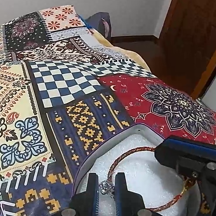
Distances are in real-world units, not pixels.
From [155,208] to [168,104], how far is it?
5.82 inches

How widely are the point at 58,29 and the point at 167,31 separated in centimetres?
170.3

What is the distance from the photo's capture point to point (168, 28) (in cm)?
184.4

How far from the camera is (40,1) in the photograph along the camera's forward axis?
1.078 meters

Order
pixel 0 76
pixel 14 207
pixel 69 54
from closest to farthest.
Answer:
pixel 14 207, pixel 0 76, pixel 69 54

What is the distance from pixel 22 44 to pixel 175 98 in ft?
1.526

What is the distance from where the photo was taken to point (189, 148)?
0.372 ft

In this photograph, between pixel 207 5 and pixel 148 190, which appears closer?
pixel 148 190

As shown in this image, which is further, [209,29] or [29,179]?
[209,29]

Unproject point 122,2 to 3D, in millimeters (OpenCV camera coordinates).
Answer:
(130, -1005, 1488)

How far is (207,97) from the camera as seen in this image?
111.9 cm

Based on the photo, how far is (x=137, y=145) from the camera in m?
0.162

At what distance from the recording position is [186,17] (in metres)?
1.598

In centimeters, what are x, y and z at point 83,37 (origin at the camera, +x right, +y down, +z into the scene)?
(-7.6, -22.8, 54.3)

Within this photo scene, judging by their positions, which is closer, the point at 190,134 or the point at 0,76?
the point at 190,134

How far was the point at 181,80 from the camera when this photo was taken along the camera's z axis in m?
1.610

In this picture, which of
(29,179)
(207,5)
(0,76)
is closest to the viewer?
(29,179)

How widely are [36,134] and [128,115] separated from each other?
10.7 centimetres

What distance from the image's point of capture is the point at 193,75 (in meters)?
1.680

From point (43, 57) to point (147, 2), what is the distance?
1660mm

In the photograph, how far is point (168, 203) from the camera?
4.79 inches

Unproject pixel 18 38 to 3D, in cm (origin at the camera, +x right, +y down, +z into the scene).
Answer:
(-28.1, -23.2, 50.0)

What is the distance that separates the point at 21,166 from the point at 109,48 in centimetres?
43.6
